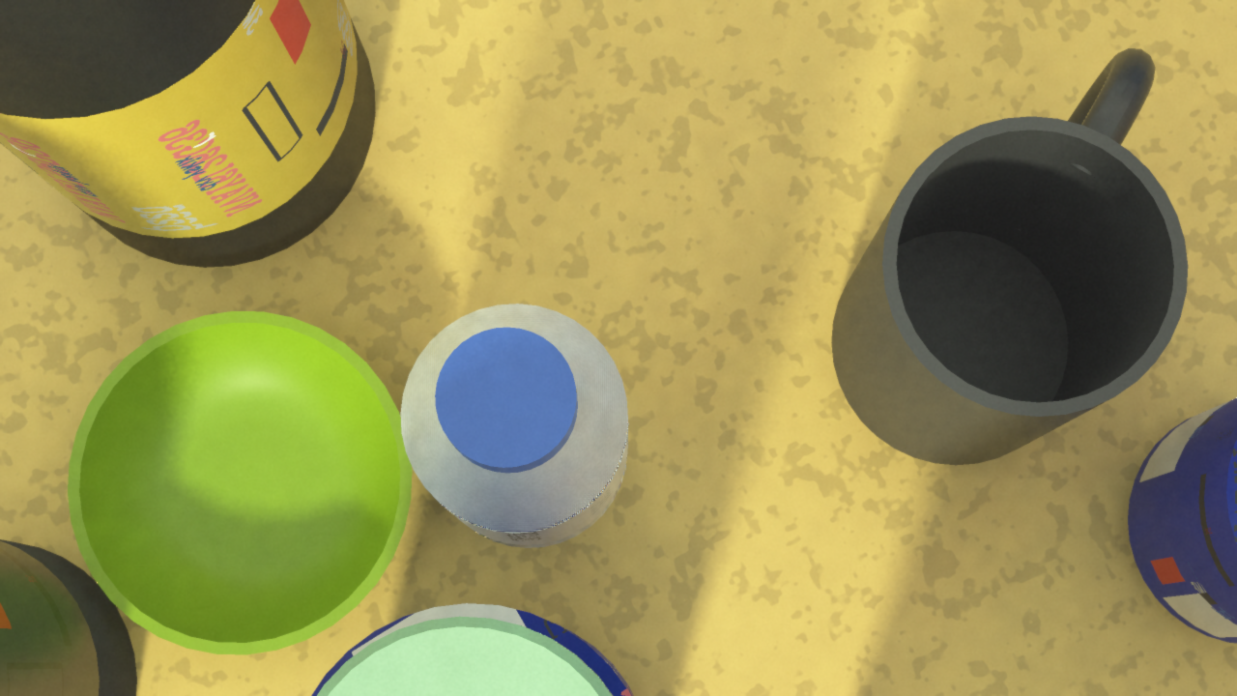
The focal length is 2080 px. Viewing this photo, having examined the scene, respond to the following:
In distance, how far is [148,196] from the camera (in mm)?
473

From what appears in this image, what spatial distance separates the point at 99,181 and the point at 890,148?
21.6cm

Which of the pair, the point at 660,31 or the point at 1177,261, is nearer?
the point at 1177,261

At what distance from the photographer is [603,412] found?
1.523 ft

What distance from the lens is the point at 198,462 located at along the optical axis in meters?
0.55

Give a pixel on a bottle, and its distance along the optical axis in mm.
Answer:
(517,424), 439 mm

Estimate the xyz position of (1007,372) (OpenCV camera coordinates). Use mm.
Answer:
(103, 7, 549)

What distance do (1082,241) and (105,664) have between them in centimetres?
26.1

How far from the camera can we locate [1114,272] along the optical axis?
0.49 meters

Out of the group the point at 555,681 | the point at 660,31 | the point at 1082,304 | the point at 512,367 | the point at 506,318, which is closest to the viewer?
the point at 555,681

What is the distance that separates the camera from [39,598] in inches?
18.60

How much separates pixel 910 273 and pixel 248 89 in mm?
197

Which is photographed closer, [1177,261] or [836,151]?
[1177,261]

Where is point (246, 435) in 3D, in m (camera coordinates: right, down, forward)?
(-0.098, 0.023, 0.547)

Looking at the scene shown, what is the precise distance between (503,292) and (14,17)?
226mm

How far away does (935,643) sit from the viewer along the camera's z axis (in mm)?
543

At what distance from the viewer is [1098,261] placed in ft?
1.65

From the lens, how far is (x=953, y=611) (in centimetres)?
54.4
